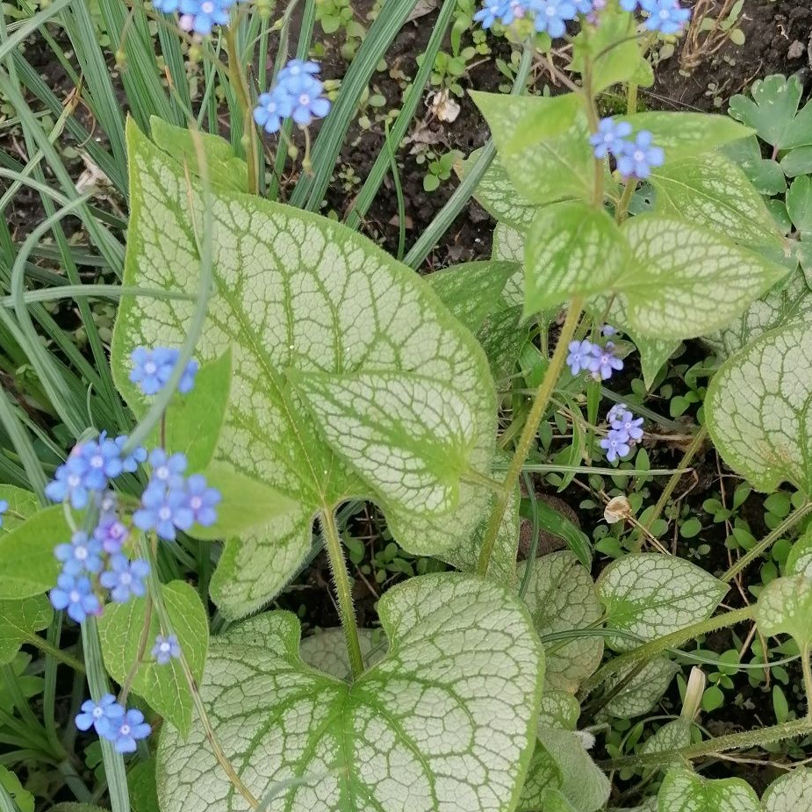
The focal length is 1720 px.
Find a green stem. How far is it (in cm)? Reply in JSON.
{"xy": [529, 431], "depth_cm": 44.3}
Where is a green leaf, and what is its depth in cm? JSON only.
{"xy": [352, 371], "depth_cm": 44.4}
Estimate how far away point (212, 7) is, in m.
0.386
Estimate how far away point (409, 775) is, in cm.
44.6
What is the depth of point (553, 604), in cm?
56.6
